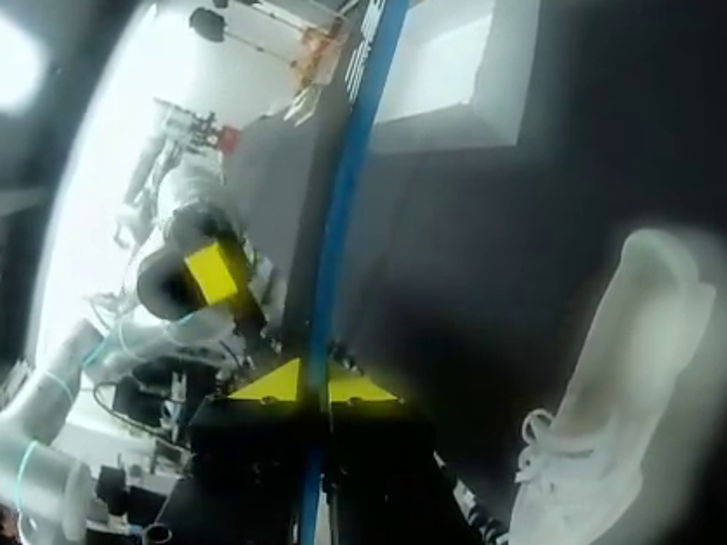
For this photo, is the spot at (x=63, y=68) or the spot at (x=304, y=125) closer to the camera?
Options: the spot at (x=63, y=68) | the spot at (x=304, y=125)
Answer: the spot at (x=304, y=125)
Depth to the spot at (x=111, y=11), please.
Options: 2.9 m | 19.8 m | 5.5 m | 10.4 m
Answer: 2.9 m
What is the depth value of the spot at (x=174, y=191)?
Options: 0.2 m | 0.1 m | 0.4 m
Answer: 0.4 m
